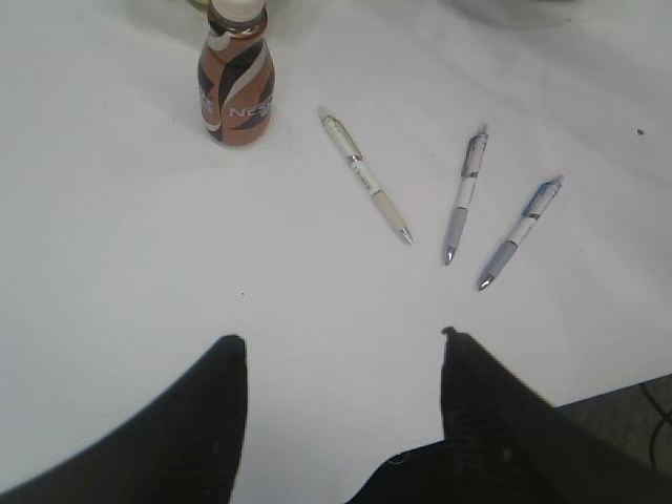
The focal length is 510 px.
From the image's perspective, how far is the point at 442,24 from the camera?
53.3 centimetres

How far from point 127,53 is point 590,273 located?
464 mm

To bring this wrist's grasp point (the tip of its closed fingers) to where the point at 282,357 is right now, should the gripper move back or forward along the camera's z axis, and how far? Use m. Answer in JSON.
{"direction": "forward", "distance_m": 0.289}

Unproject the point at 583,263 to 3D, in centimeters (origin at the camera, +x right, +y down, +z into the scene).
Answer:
(23.1, 2.6, 48.8)

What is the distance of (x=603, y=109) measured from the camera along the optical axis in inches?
21.38

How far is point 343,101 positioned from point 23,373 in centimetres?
34.0

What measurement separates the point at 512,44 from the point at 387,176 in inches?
8.33

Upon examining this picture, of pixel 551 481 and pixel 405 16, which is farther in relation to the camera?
pixel 405 16

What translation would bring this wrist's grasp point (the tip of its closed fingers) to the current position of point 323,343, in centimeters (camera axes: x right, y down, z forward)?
(-1.3, 5.7, 29.9)

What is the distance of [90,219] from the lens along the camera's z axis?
411mm

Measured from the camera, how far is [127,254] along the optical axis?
0.409 meters

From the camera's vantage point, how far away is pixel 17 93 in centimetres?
42.7

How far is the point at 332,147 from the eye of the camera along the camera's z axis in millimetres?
470

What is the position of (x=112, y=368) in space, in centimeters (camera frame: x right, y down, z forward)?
(-16.5, 9.8, 38.4)

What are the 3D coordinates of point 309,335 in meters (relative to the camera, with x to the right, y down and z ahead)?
(-0.022, 0.082, 0.419)

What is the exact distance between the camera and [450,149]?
49.4 cm

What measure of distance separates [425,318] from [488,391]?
0.357 meters

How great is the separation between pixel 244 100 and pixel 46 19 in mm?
213

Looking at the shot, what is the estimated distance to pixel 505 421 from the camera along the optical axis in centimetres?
8.2

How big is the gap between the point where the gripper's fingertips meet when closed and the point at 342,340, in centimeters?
30.7

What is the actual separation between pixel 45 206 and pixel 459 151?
14.16 inches

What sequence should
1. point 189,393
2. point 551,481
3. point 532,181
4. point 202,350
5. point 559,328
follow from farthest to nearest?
point 532,181
point 559,328
point 202,350
point 189,393
point 551,481

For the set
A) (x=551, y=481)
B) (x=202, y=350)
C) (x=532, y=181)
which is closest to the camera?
(x=551, y=481)

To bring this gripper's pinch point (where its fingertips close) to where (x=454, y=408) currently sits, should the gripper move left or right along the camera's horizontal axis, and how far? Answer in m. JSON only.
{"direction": "right", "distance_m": 0.022}

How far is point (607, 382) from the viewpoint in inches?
18.11

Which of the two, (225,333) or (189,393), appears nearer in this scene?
(189,393)
